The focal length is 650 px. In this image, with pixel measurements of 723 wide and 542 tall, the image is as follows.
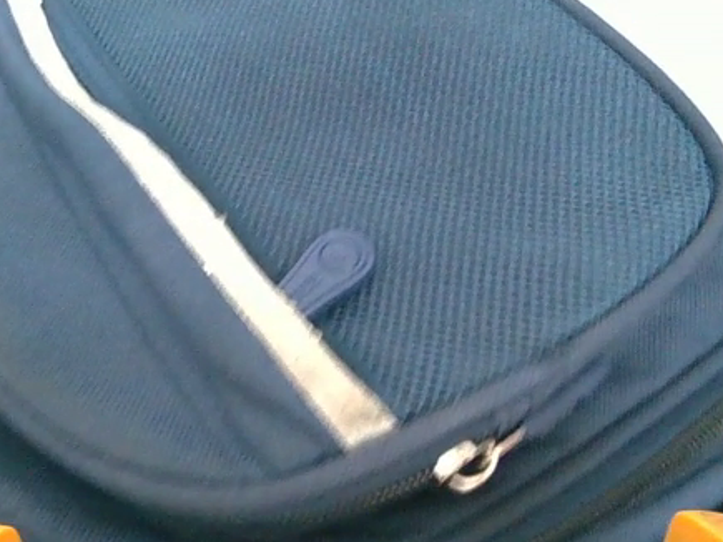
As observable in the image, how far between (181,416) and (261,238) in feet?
0.123

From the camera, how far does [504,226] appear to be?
12.6 cm

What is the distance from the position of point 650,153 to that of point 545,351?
0.048 metres

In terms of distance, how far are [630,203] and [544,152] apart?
0.77 inches

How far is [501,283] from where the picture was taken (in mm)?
120

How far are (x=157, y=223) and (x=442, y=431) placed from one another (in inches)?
2.74

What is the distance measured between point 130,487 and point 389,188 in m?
0.075

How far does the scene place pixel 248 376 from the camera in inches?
4.53

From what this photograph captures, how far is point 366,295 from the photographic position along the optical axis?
12.1 cm

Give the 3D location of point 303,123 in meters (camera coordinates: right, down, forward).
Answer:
(-0.013, -0.032, 0.144)

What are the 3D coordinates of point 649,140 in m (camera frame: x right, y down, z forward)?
(0.057, -0.026, 0.133)

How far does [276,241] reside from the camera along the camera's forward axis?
0.128 metres

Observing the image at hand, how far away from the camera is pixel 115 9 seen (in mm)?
168

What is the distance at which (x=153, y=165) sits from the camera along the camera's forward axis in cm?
13.8

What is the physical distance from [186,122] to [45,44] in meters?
0.049

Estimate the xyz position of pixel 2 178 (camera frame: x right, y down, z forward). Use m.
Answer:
(-0.083, -0.021, 0.148)

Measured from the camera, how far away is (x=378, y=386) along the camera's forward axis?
11.2 centimetres

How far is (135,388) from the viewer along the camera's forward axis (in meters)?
0.120
